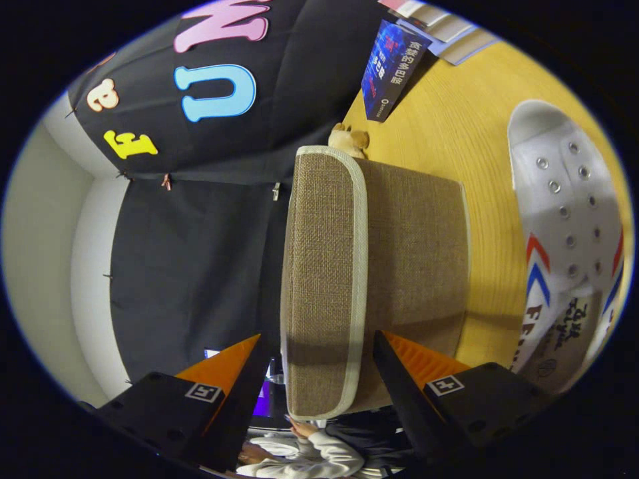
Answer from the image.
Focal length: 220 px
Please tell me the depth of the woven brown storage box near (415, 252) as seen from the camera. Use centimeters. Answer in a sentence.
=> From the viewpoint of this photo, the woven brown storage box near (415, 252) is 16.5 centimeters away.
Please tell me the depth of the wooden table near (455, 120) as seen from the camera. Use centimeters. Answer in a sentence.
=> From the viewpoint of this photo, the wooden table near (455, 120) is 19.7 centimeters away.
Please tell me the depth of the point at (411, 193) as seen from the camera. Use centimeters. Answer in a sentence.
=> From the viewpoint of this photo, the point at (411, 193) is 17.2 centimeters away.
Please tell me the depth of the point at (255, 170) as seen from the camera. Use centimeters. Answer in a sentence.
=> From the viewpoint of this photo, the point at (255, 170) is 113.0 centimeters away.
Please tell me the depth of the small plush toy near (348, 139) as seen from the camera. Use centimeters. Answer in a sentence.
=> From the viewpoint of this photo, the small plush toy near (348, 139) is 49.2 centimeters away.
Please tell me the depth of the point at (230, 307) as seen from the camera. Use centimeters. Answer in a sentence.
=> From the viewpoint of this photo, the point at (230, 307) is 102.5 centimeters away.
